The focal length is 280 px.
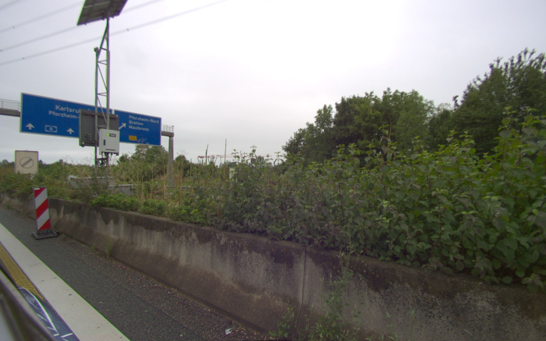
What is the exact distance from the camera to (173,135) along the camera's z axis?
44.9 metres

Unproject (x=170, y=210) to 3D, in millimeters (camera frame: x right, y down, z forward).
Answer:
(-1886, 761, 5451)

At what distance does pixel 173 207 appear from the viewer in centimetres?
508

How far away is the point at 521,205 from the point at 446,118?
2977 centimetres

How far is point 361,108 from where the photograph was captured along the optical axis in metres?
32.3

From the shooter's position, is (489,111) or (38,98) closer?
(489,111)

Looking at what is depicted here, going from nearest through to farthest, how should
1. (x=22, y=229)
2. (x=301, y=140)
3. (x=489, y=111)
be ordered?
(x=22, y=229) < (x=489, y=111) < (x=301, y=140)

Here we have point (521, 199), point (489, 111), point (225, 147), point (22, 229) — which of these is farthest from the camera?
point (489, 111)

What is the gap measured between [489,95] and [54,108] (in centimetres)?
4356

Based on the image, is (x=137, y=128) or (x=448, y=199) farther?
(x=137, y=128)

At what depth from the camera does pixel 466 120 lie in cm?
2503

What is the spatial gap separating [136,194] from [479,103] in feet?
85.5

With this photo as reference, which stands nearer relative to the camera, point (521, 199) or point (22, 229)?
point (521, 199)

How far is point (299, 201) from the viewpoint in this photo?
3570 mm

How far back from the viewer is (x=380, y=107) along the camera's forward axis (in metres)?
32.0

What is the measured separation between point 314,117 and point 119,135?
2982cm

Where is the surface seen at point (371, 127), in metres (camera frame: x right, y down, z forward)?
(12.19, -4.81, 33.64)

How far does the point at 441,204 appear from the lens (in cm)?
235

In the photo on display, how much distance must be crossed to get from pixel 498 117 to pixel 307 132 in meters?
20.5

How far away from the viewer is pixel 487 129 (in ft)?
76.4

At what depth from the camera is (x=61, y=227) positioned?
7.19 meters

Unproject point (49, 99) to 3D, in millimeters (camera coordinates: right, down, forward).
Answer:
(-25301, -7808, 32705)

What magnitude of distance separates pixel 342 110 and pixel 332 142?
3.96m
